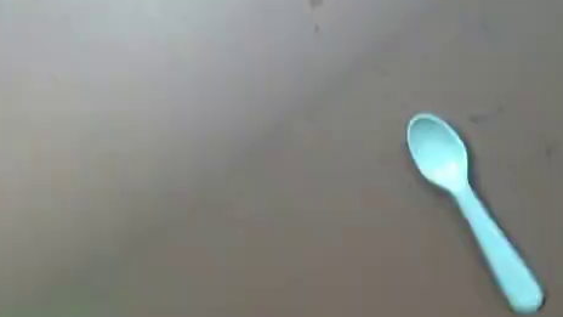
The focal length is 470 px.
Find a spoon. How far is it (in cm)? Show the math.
Pixel: (437, 148)
Edges: (415, 117), (541, 305)
Span in pixels = √((541 − 415)² + (305 − 117)²) = 226 px
True span ≈ 15.6 cm
Distance = focal length × true span ÷ span in pixels = 470 × 15.6 ÷ 226 = 32.4 cm
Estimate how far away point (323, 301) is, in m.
0.360
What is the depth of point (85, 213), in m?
0.387
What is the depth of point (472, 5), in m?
0.289
